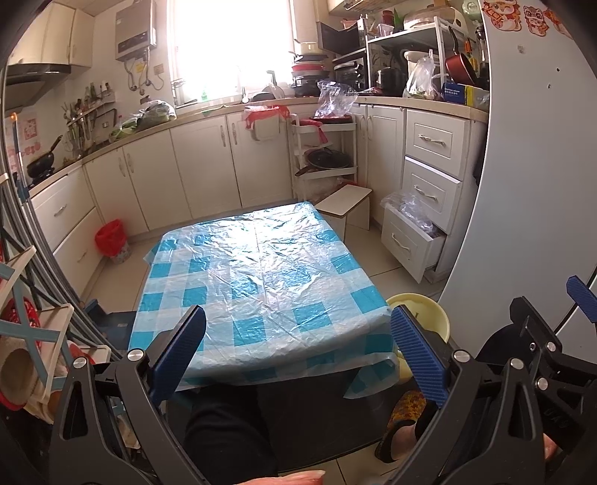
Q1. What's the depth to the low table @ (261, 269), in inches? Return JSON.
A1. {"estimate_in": 19.6}

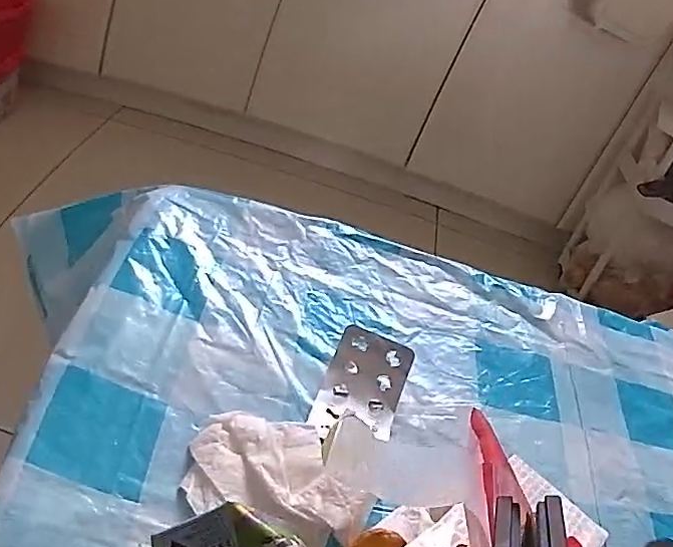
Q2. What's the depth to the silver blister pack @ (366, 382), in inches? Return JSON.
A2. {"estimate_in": 13.0}

